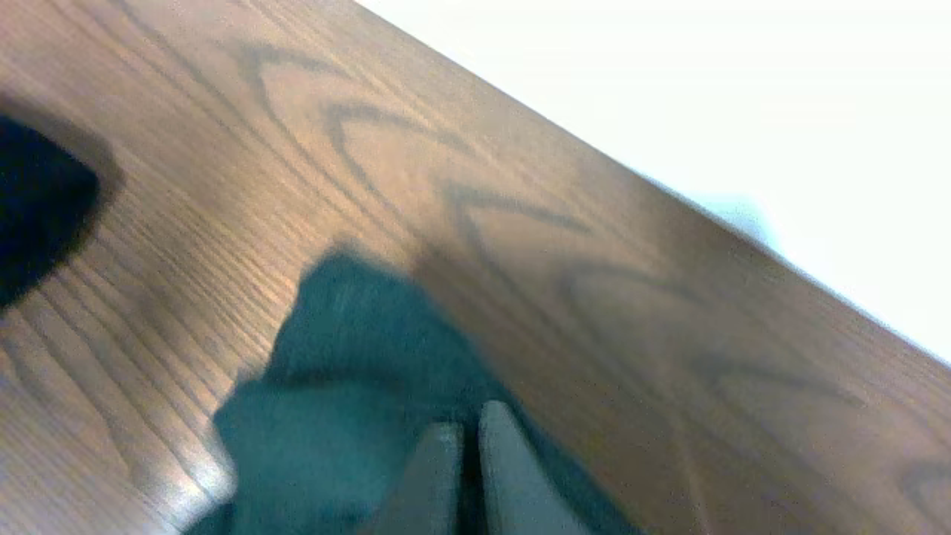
(1) Give the distance from the end effector fingertips to the dark cloth @ 375,372. I need it in centimetres. Roughly is fine. Spell it out.
Solution: twenty centimetres
(2) left or right of the jaws: the black fabric @ 48,183
Solution: left
